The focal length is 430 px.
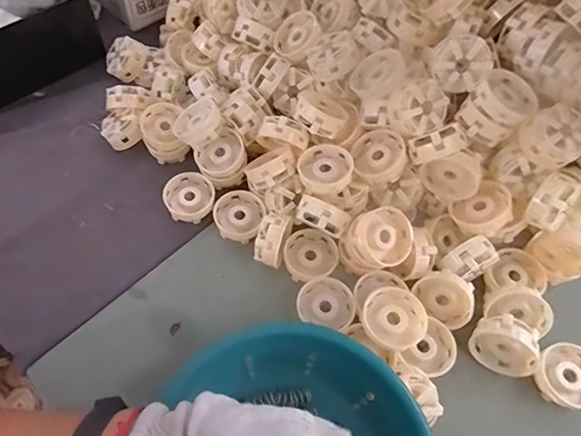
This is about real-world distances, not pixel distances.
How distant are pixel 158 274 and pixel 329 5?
1.456 ft

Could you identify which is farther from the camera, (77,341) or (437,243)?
(437,243)

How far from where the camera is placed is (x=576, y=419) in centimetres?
50.6

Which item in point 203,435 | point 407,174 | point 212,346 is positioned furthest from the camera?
point 407,174

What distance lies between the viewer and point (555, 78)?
1.674 ft

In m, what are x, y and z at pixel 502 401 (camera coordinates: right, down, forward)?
(0.250, 0.218, 0.530)

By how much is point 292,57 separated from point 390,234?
277mm

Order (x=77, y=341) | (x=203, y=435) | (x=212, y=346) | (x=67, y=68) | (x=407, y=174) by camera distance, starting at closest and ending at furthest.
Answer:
(x=203, y=435) < (x=212, y=346) < (x=77, y=341) < (x=407, y=174) < (x=67, y=68)

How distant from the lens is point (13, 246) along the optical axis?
1.762ft

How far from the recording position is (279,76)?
577mm

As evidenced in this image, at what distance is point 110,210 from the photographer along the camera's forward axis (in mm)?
577

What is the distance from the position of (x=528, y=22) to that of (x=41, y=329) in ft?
2.242

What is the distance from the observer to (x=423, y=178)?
565 mm

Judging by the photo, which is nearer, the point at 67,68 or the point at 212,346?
the point at 212,346

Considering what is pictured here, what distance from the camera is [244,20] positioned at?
59.8 cm

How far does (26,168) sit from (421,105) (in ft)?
1.787

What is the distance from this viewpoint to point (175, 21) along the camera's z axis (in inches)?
27.14

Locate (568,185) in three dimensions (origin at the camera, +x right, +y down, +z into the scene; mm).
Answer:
(313, -37, 507)

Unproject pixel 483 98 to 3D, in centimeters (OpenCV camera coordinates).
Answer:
(22.2, -13.8, 51.0)

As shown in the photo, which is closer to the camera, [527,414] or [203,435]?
[203,435]

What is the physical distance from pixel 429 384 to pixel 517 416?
0.138m

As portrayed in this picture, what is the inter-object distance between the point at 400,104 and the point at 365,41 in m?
0.120

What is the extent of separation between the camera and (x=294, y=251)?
0.554 metres
